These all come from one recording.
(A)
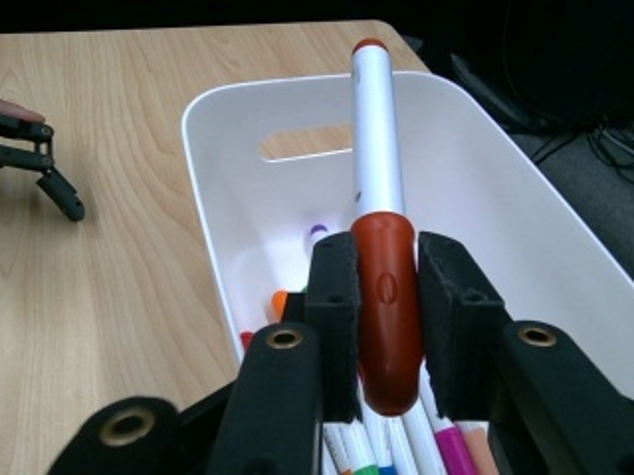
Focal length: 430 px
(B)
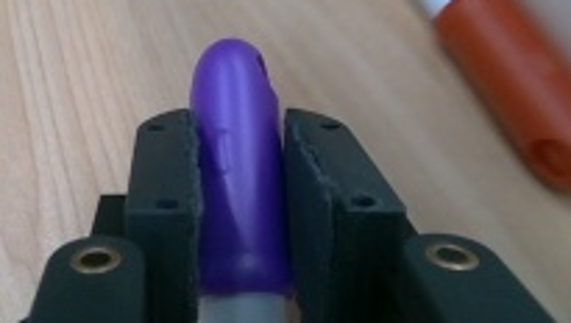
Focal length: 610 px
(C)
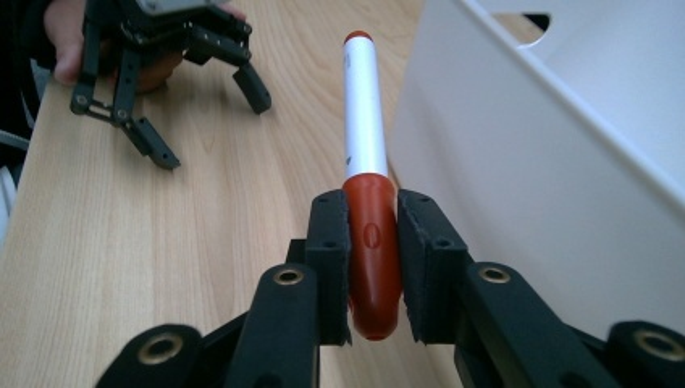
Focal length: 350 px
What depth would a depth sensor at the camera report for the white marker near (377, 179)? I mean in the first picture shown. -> 12.5 centimetres
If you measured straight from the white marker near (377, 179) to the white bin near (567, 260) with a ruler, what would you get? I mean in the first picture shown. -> 15.2 centimetres
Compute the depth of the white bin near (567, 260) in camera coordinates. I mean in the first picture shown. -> 22.0 centimetres
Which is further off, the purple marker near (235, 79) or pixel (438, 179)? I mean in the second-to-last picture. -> Pixel (438, 179)
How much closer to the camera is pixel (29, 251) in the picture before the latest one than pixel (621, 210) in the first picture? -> 129.0 centimetres
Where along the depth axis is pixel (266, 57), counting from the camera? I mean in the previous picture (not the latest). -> 14.3 centimetres
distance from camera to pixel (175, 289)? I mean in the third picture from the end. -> 32.9 centimetres
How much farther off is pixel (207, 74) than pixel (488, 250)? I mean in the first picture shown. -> 21.9 centimetres
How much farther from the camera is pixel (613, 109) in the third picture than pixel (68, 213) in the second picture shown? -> 13.7 centimetres
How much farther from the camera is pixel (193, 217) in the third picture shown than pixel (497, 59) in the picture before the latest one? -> 10.6 centimetres
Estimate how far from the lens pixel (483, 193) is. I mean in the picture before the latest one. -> 13.3 centimetres
